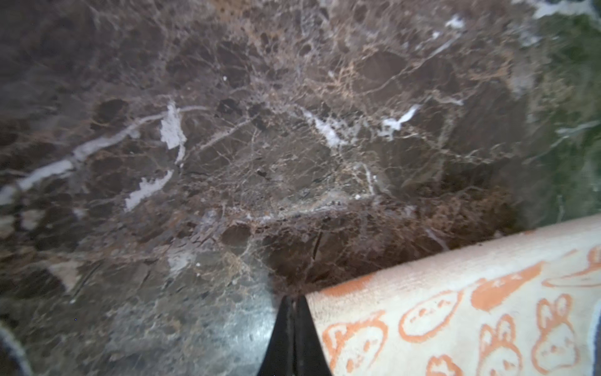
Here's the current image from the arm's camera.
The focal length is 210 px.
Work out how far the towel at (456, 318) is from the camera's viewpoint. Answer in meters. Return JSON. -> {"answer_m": 0.142}
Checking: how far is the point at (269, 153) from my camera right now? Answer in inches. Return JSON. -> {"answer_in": 4.8}
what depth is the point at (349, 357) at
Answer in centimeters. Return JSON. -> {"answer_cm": 12.0}
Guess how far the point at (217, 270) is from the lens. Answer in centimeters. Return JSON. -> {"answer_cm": 12.2}
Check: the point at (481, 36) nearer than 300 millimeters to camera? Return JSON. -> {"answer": true}
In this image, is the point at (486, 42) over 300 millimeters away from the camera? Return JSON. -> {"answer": false}
